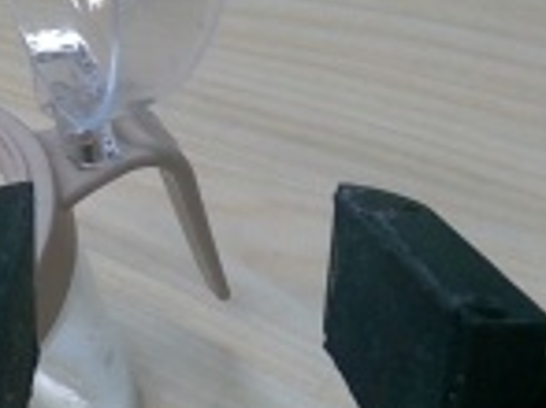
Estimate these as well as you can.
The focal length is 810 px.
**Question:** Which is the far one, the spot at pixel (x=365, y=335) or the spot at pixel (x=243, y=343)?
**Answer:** the spot at pixel (x=243, y=343)

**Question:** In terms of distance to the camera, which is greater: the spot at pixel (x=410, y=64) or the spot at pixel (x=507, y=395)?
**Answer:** the spot at pixel (x=410, y=64)

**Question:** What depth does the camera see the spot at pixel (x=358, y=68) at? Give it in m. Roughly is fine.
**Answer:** 0.30 m

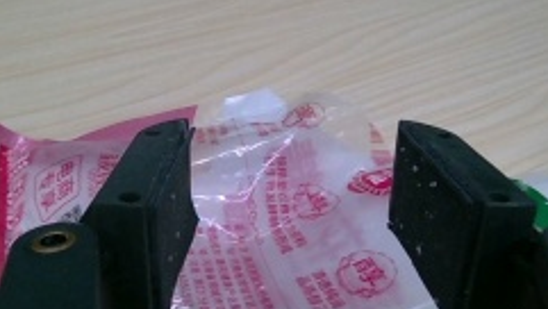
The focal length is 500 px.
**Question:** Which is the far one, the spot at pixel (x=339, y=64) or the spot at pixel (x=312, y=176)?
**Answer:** the spot at pixel (x=339, y=64)

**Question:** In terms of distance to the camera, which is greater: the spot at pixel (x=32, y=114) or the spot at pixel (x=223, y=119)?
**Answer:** the spot at pixel (x=32, y=114)

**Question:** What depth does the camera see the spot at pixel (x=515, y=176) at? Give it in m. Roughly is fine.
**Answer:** 0.26 m

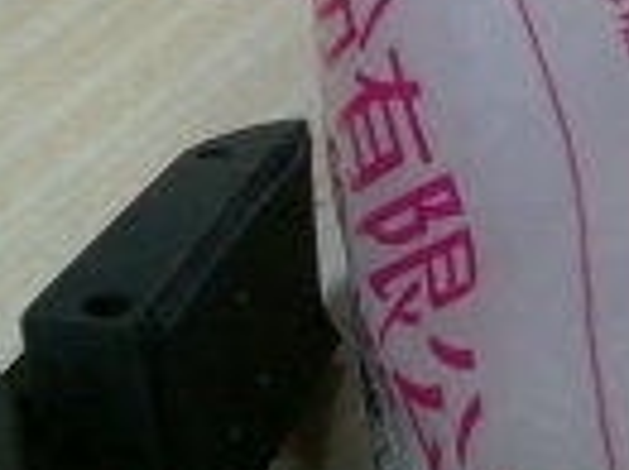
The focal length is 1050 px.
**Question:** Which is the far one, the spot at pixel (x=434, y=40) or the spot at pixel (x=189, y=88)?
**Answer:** the spot at pixel (x=189, y=88)

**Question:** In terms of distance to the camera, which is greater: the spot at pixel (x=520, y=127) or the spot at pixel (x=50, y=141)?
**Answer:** the spot at pixel (x=50, y=141)

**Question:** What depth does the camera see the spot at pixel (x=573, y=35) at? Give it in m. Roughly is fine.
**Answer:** 0.06 m

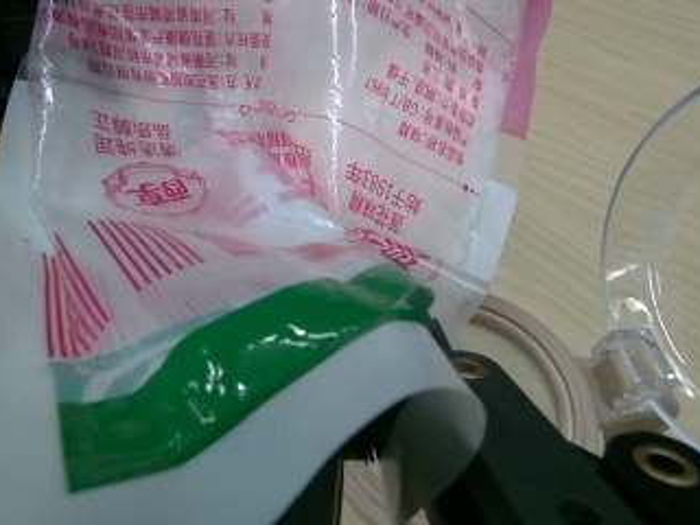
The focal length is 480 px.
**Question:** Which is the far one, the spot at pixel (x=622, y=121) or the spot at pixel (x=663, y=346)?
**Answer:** the spot at pixel (x=622, y=121)

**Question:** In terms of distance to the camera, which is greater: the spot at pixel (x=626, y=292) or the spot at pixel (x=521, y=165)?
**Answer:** the spot at pixel (x=521, y=165)

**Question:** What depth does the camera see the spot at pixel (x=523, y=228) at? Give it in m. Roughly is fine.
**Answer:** 0.29 m

